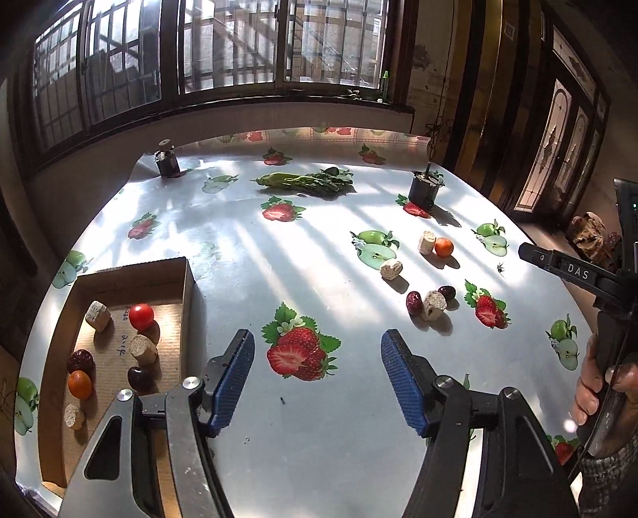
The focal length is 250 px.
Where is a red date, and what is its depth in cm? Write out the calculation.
Pixel: (414, 302)
Edges: (410, 291), (417, 316)
Size in pixels = sqrt((417 - 410)**2 + (316 - 291)**2) = 26 px
Actual size ~ 3.0 cm
Depth = focal length * actual size / size in pixels = 250 * 3.0 / 26 = 28.8 cm
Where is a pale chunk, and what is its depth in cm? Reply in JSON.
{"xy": [434, 305], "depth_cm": 25.9}
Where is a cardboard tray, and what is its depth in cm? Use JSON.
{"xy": [188, 287], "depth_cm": 25.4}
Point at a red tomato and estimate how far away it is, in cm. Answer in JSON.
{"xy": [140, 316], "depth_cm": 21.6}
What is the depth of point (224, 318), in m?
0.258
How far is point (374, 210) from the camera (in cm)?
44.1
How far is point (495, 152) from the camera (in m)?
1.052
